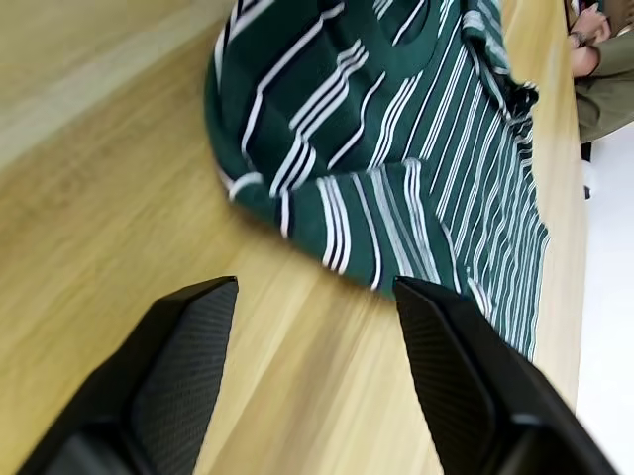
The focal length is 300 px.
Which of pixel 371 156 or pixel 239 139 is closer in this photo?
pixel 239 139

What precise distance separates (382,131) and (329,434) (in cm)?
15.2

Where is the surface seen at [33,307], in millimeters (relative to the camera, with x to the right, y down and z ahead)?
(-65, 12, 69)

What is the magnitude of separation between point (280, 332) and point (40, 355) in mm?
71

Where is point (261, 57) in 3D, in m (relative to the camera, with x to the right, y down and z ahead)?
(-0.020, -0.069, 0.106)

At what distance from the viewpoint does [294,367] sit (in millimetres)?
124

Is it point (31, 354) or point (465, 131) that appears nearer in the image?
point (31, 354)

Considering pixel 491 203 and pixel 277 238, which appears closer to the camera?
pixel 277 238

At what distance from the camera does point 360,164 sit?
0.145 metres

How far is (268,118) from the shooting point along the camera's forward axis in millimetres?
109

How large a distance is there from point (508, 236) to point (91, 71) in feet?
1.126

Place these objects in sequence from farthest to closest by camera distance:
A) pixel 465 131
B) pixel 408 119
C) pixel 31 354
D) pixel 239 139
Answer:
pixel 465 131, pixel 408 119, pixel 239 139, pixel 31 354

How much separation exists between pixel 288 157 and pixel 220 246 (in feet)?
0.138

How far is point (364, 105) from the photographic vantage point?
149mm

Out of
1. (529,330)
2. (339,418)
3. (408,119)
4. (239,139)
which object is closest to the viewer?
(239,139)

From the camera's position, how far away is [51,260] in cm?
7.1

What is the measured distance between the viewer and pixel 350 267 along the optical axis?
5.33 inches

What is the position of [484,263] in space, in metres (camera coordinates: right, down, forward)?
(0.142, 0.007, 0.255)

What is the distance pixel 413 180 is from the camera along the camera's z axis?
17.8cm

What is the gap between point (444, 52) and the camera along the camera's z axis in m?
0.211

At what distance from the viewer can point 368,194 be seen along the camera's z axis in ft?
0.478

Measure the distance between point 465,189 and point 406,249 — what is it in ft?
0.344

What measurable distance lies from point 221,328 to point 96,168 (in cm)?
5.4
